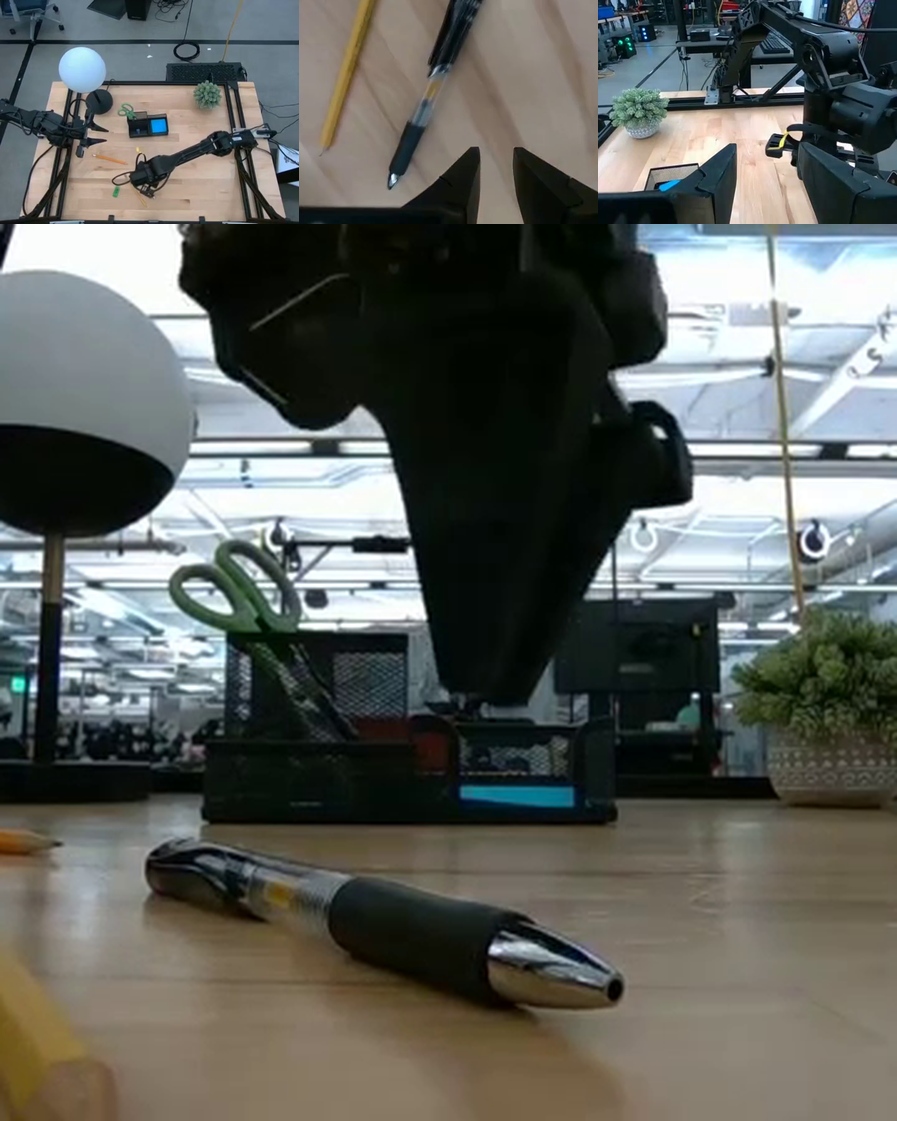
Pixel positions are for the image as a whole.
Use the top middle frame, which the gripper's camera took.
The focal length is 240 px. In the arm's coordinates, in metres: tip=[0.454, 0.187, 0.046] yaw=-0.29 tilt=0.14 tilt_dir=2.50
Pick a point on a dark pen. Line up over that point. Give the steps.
Dark pen: pixel (431, 83)
Going straight down, the gripper lands at: (498, 122)
Error right in the image: about -0.039 m
Error up in the image: about 0.025 m
Image right, in the arm's axes = (cos(yaw), sin(yaw)) = (cos(-0.29), sin(-0.29)) = (0.958, -0.286)
Image up, in the arm's axes = (-sin(yaw), cos(yaw)) = (0.286, 0.958)
Move = error right * image right + error up * image up = -0.039 * (0.958, -0.286) + 0.025 * (0.286, 0.958) = (-0.030, 0.035) m
New position = tip + move = (0.454, 0.187) + (-0.030, 0.035) = (0.424, 0.222) m
Length of the move = sqrt((-0.030)^2 + 0.035^2) = 0.046 m
Lined up already (within 0.02 m)? 0.046 >= 0.02, so no
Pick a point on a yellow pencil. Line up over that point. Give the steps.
Yellow pencil: pixel (351, 61)
Going straight down, the gripper lands at: (498, 122)
Error right in the image: about -0.087 m
Error up in the image: about 0.038 m
Image right, in the arm's axes = (cos(yaw), sin(yaw)) = (cos(-0.29), sin(-0.29)) = (0.958, -0.286)
Image up, in the arm's axes = (-sin(yaw), cos(yaw)) = (0.286, 0.958)
Move = error right * image right + error up * image up = -0.087 * (0.958, -0.286) + 0.038 * (0.286, 0.958) = (-0.072, 0.061) m
New position = tip + move = (0.454, 0.187) + (-0.072, 0.061) = (0.382, 0.248) m
Length of the move = sqrt((-0.072)^2 + 0.061^2) = 0.094 m
Lined up already (within 0.02 m)? 0.094 >= 0.02, so no
